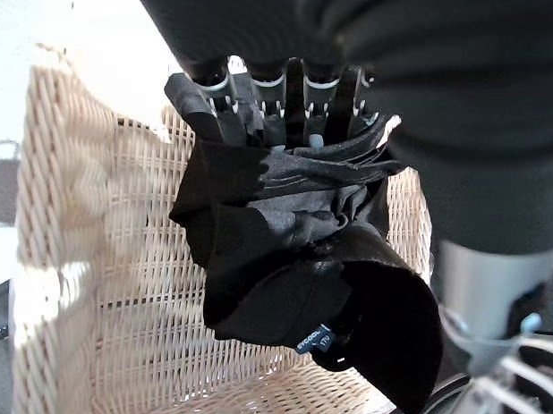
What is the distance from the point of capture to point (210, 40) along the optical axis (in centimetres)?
7.3

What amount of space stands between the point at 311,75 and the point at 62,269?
0.575 feet

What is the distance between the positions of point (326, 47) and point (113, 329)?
24.5 centimetres

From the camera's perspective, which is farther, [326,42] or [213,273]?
[213,273]

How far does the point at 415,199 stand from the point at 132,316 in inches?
12.96

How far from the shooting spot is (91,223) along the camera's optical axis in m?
0.199

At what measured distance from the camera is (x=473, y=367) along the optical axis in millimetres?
107

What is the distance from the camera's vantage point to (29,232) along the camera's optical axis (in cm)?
15.2

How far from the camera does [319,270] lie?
0.164 metres

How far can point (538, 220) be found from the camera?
0.229 ft

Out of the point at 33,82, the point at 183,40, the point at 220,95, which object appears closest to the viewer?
the point at 183,40

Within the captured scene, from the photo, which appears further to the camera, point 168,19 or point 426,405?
point 426,405

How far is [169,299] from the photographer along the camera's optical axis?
0.797 feet

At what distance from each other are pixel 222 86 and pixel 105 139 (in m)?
0.145

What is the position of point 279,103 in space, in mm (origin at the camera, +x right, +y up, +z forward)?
(1, 46, 126)

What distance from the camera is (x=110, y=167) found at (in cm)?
21.6

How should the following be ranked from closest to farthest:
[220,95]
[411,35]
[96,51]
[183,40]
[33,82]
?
[411,35]
[183,40]
[220,95]
[33,82]
[96,51]

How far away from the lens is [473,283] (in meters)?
0.089

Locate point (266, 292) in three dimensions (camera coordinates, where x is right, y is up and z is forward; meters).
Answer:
(-0.006, -0.050, 0.160)

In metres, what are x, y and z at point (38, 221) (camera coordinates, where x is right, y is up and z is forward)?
(-0.130, -0.008, 0.155)

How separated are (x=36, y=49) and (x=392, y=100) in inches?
7.47

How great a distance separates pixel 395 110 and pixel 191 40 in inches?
2.09

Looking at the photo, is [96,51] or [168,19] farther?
[96,51]
